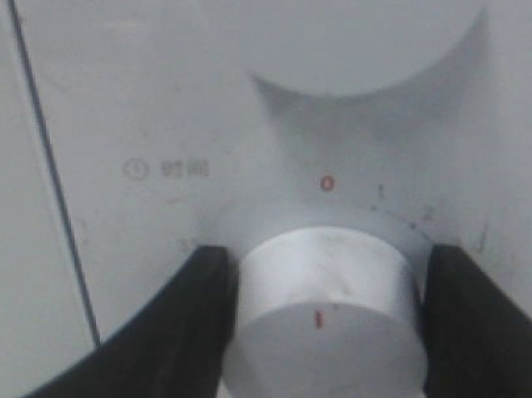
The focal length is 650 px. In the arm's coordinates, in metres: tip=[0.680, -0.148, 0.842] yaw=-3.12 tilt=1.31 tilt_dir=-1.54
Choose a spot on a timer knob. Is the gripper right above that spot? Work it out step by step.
Timer knob: at (322, 335)
Spot straight below the gripper: (325, 292)
Gap right in the picture ≈ 0.000 m
Gap up in the picture ≈ -0.011 m
Picture right, in the arm's axes = (cos(yaw), sin(yaw)) = (cos(-3.12), sin(-3.12)) = (-1.000, -0.022)
Picture up, in the arm's axes = (-sin(yaw), cos(yaw)) = (0.022, -1.000)
Move = gap right × picture right + gap up × picture up = 0.000 × (-1.000, -0.022) + (-0.011) × (0.022, -1.000) = (0.000, 0.011) m
Target = tip + move = (0.680, -0.148) + (0.000, 0.011) = (0.680, -0.137) m
Distance to move = √(0.000² + 0.011²) = 0.011 m
Lined up (within 0.02 m)? 0.011 < 0.02, so yes
